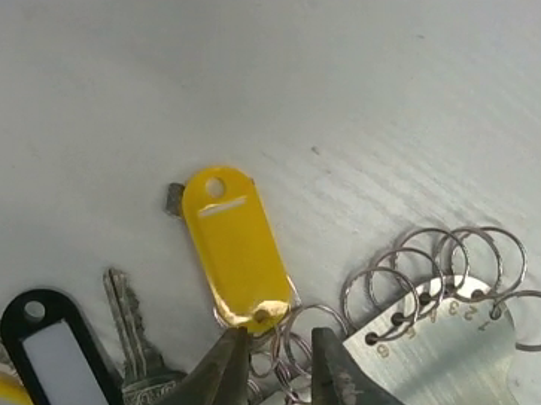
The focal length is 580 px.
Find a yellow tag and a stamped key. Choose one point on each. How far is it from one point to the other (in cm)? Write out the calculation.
Yellow tag: at (222, 207), depth: about 16.4 cm
Stamped key: at (149, 378), depth: about 16.8 cm
Gap in the image plane: about 5.4 cm
Depth gap = 16.8 - 16.4 = 0.4 cm
Total distance = sqrt(gap in the image plane^2 + depth gap^2) = sqrt(5.4^2 + 0.4^2) = 5.4 cm
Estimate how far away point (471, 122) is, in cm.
17.6
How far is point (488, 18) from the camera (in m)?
0.17
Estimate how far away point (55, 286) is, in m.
0.16
